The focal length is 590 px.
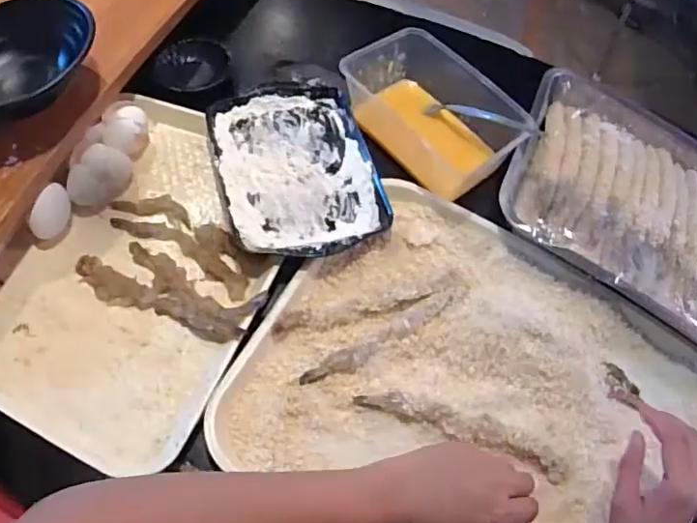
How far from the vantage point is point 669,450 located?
0.362m

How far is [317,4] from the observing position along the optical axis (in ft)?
2.446

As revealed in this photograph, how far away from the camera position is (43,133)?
476 mm

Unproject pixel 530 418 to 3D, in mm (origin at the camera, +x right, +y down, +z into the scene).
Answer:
(155, 124, 461)

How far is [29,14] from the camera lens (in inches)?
19.04

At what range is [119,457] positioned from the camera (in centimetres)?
40.8

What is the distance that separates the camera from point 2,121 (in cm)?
46.9

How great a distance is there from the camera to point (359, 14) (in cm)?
75.8

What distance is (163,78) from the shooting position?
59.8 cm

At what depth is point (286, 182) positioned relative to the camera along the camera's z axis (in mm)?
532
